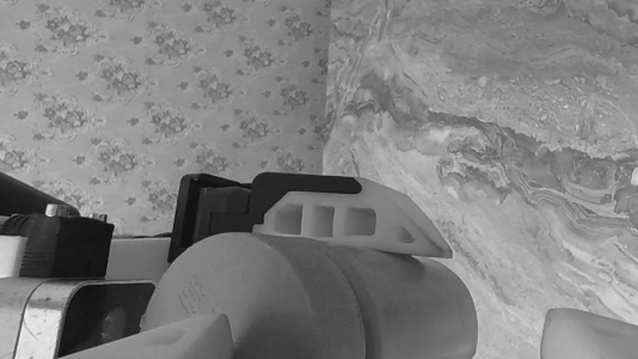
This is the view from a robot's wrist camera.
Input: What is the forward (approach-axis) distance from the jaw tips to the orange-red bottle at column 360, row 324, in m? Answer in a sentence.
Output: The orange-red bottle at column 360, row 324 is 0.005 m ahead.
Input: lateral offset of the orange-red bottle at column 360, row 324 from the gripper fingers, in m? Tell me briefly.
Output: Probably 0.006 m left.
